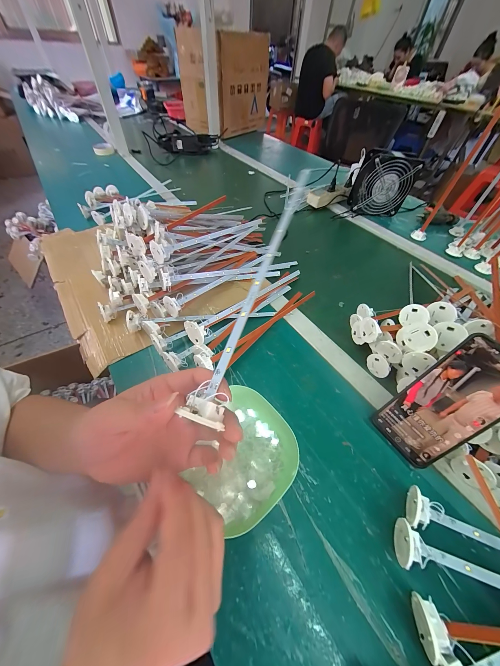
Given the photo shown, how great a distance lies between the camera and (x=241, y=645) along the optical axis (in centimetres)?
20.4

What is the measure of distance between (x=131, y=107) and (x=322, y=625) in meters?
2.609

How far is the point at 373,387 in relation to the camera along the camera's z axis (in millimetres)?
356

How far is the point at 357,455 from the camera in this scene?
0.966ft

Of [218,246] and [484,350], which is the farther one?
[218,246]

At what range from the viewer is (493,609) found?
219 mm

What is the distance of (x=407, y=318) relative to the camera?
35.7 centimetres

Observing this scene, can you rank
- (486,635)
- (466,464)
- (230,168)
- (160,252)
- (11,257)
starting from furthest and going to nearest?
(11,257)
(230,168)
(160,252)
(466,464)
(486,635)

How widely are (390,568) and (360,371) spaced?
0.755ft

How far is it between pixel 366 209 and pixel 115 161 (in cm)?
104.8

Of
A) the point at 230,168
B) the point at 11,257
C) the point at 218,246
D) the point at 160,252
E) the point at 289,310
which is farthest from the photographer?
the point at 11,257

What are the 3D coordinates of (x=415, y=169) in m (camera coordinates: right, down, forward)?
(0.464, -0.460, 0.644)

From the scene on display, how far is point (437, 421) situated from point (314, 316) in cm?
24.7

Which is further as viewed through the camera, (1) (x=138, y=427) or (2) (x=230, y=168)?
(2) (x=230, y=168)

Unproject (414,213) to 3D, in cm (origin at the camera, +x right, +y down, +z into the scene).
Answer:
(55.7, -40.7, 77.8)

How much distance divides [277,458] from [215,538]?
0.131m

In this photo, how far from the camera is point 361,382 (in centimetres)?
36.3

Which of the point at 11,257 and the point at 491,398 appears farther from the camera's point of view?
the point at 11,257

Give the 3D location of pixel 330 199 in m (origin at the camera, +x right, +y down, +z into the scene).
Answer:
(0.267, -0.445, 0.765)

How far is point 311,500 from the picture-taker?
0.266m

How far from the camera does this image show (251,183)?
0.978 m

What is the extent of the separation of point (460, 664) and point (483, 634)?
0.029m

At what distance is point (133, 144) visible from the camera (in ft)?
3.533
